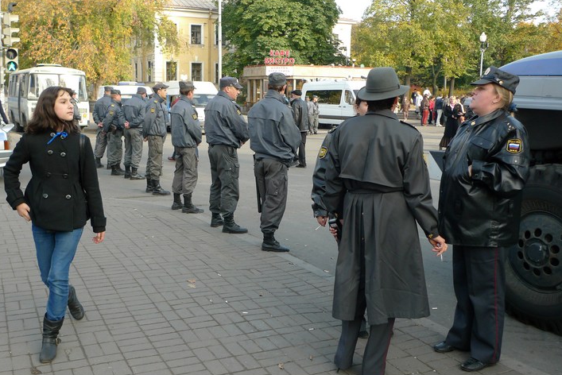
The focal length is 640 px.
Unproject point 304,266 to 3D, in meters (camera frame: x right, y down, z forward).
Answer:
(0.25, 0.83, 6.74)

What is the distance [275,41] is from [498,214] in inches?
1855

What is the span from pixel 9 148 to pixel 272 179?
8.14m

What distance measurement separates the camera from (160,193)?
39.0 ft

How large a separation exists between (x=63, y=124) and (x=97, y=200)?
1.87ft

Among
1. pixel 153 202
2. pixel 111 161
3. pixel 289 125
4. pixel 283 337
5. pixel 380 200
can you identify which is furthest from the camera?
pixel 111 161

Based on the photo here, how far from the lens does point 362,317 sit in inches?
163

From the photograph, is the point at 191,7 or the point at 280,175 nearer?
the point at 280,175

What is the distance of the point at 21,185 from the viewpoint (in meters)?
12.5

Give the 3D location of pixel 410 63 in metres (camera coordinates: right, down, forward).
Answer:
(9.06, -8.70, 45.25)

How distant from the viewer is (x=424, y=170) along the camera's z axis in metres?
3.92

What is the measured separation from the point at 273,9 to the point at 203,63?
56.3ft

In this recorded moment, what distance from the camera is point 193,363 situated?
425 centimetres

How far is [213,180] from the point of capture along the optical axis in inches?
344

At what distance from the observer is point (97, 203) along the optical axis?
446 centimetres

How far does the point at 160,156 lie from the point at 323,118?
2162cm

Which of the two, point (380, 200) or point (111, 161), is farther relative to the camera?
point (111, 161)

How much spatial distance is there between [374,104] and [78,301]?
9.24ft

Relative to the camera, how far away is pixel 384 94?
393 centimetres

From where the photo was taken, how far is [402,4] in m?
45.0

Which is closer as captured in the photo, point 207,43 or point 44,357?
point 44,357

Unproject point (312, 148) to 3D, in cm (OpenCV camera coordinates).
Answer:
(108, -131, 2185)

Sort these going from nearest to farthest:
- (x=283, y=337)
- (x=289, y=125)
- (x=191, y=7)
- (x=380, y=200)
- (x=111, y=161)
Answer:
1. (x=380, y=200)
2. (x=283, y=337)
3. (x=289, y=125)
4. (x=111, y=161)
5. (x=191, y=7)
